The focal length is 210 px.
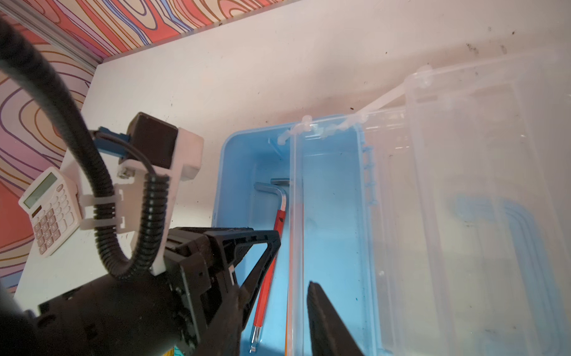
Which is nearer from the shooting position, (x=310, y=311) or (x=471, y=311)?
(x=310, y=311)

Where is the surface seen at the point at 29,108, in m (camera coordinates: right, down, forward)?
(-0.633, -0.161, 0.474)

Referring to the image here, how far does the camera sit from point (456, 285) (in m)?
0.208

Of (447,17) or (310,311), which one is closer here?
(310,311)

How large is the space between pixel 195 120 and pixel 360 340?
38.2 cm

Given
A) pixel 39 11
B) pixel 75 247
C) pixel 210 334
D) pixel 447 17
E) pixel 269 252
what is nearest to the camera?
pixel 210 334

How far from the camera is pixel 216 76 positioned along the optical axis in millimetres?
390

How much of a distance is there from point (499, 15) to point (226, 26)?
0.417 m

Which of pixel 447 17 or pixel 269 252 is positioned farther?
pixel 447 17

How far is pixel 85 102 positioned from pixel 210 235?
0.662 metres

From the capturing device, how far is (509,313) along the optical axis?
19.4 cm

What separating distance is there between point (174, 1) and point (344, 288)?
0.584m

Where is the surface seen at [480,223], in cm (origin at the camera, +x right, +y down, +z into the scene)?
(18.5, 4.0, 21.5)

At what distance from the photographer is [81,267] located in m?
0.370

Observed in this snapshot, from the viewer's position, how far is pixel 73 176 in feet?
1.489

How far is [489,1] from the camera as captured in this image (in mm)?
270

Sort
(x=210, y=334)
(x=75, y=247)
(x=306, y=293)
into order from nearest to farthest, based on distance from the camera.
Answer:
1. (x=210, y=334)
2. (x=306, y=293)
3. (x=75, y=247)

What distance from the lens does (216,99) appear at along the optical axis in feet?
1.225

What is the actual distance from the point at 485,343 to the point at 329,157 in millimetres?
210

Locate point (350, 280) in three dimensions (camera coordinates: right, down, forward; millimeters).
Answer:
(69, 103, 233)

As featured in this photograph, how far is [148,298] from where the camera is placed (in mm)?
116

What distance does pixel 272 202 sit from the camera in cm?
28.3

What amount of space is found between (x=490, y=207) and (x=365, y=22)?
0.273 metres
